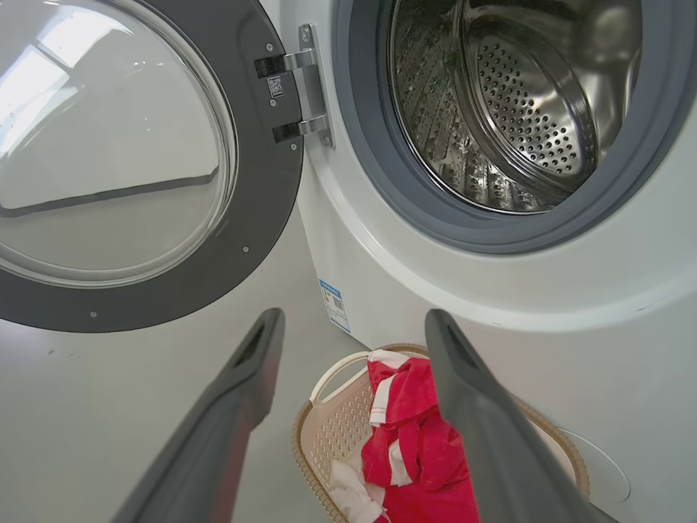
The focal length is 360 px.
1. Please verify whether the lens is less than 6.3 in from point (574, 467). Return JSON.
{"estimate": false}
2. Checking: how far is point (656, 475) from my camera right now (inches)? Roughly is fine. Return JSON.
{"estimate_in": 13}
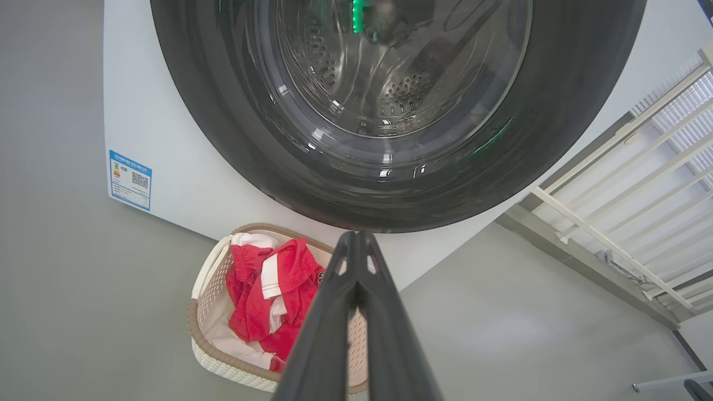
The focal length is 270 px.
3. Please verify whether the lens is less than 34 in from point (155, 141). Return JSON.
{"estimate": true}
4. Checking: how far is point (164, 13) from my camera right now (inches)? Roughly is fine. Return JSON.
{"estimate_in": 11}
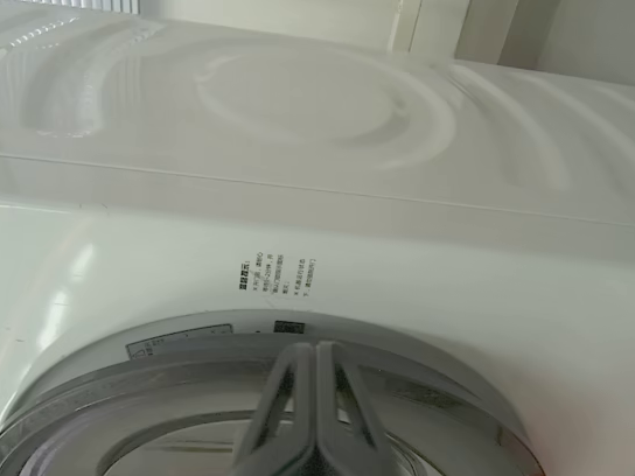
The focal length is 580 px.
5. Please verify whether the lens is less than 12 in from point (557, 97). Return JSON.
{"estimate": false}
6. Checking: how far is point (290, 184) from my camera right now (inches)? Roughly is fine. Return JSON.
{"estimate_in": 16}
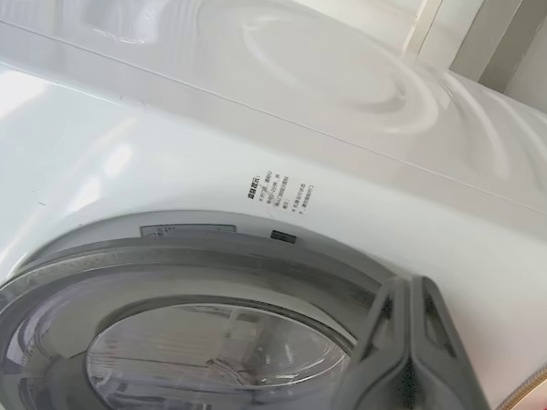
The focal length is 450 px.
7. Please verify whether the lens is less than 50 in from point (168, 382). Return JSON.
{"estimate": true}
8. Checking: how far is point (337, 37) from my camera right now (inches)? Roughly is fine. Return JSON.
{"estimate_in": 25}
